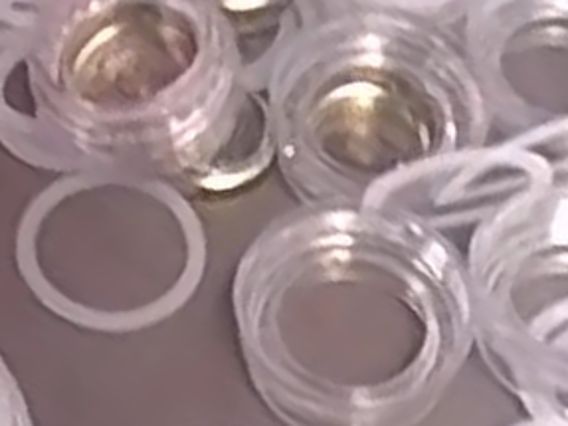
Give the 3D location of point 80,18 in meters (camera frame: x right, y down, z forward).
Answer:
(-0.067, -0.064, 0.491)

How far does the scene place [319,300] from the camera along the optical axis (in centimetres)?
46.0

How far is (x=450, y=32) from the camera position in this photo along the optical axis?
1.639ft

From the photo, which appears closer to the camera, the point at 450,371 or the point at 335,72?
the point at 450,371

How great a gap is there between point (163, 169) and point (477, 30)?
0.386 feet

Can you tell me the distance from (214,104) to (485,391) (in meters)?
0.12

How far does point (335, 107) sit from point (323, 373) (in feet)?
0.32

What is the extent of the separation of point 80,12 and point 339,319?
0.13 metres

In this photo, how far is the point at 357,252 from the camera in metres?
0.46

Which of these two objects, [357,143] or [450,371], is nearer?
[450,371]

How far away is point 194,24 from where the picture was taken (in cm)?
47.9

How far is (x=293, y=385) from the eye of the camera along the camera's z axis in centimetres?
45.0

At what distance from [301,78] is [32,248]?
0.10 metres

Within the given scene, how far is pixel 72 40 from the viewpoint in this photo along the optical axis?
490 mm

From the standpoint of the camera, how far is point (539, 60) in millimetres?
532

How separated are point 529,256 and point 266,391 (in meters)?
0.09

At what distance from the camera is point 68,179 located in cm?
48.7

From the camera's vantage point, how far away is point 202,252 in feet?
1.57

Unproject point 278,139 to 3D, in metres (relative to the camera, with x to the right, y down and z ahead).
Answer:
(-0.002, -0.024, 0.488)

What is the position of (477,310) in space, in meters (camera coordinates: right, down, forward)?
(0.058, 0.029, 0.458)
